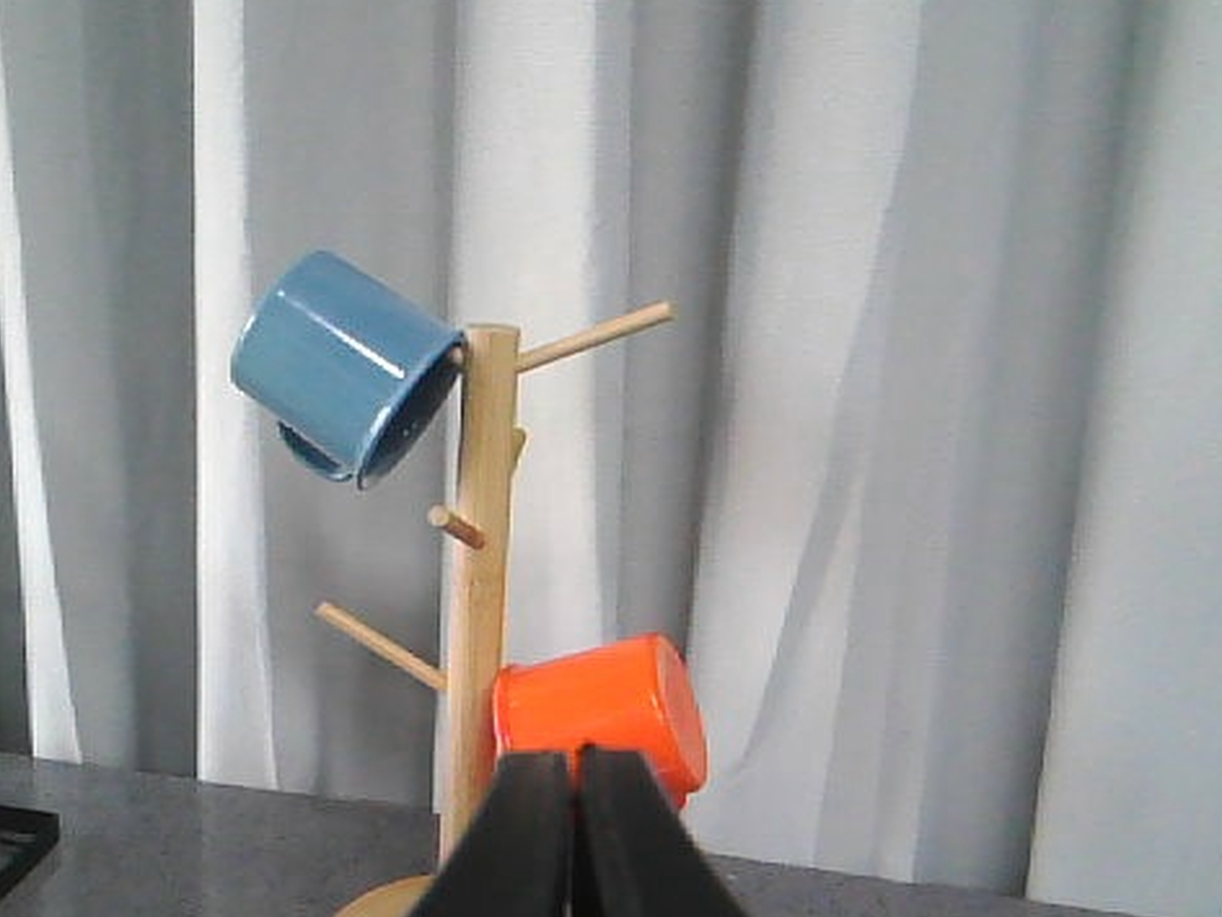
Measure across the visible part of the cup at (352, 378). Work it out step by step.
Real span ~ 7.9 cm
Edge pixels: (251, 317), (426, 423)
Span in pixels = sqrt((426 - 251)**2 + (423 - 317)**2) = 205 px
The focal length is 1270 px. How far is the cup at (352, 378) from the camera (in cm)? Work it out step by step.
Distance from the camera = focal length * real span / span in pixels = 1270 * 7.9 / 205 = 48.9 cm
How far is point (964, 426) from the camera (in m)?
0.598
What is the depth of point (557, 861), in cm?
9.1
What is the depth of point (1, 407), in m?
0.711
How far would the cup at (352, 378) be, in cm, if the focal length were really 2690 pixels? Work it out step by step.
Distance from the camera = focal length * real span / span in pixels = 2690 * 7.9 / 205 = 103.7 cm
